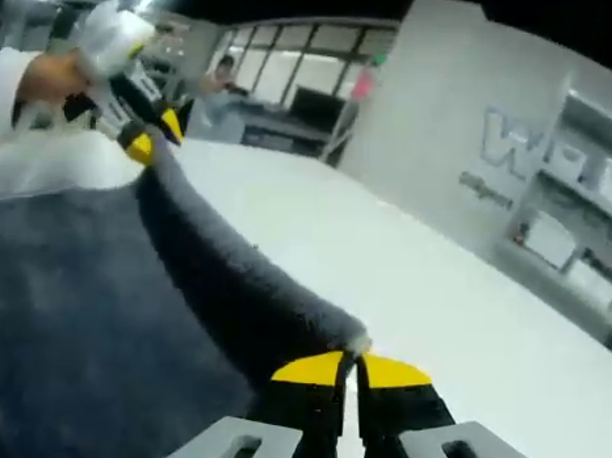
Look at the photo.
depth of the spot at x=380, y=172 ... 99.2in
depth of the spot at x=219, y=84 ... 104.9in
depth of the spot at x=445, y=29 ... 74.8in
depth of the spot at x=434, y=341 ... 10.7in
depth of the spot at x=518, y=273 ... 70.1in
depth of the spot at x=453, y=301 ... 14.7in
